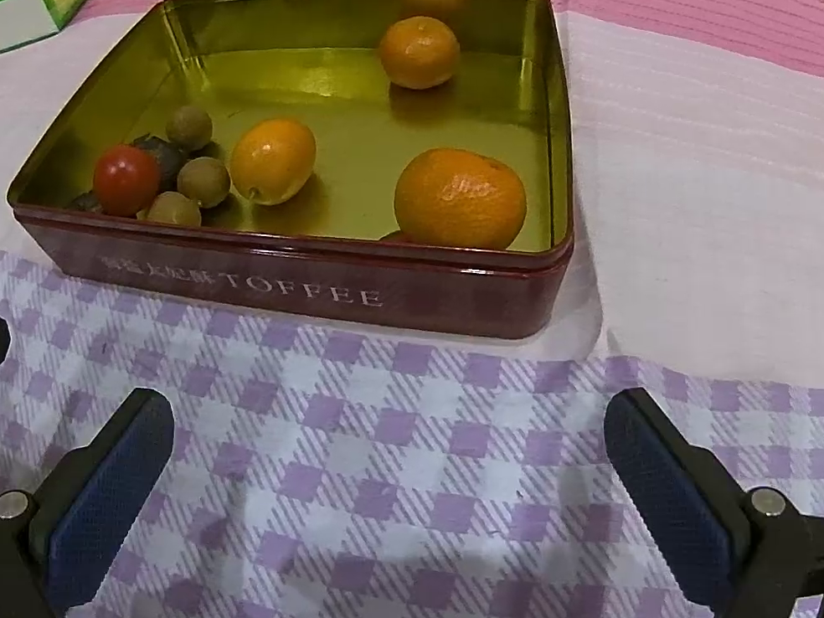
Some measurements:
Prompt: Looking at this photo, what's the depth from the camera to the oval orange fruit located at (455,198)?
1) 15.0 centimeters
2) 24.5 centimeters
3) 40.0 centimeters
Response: 1

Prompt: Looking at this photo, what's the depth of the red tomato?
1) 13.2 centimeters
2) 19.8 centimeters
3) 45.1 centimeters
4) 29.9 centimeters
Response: 2

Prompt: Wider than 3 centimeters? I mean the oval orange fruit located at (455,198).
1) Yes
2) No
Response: 1

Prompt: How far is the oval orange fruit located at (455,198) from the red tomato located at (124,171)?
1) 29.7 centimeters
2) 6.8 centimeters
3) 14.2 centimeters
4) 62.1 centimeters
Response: 3

